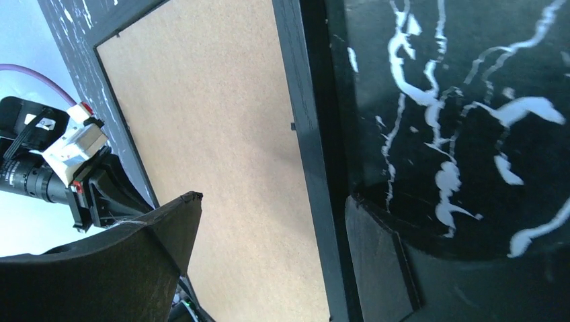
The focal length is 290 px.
**how far ahead of the gripper tips is the brown board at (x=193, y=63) along its axis
Reply in plain English.**
About 10.8 centimeters along the axis.

**How far does the brown board sit to either side of the jaws? Reply in plain English.**
5.7 centimeters left, roughly.

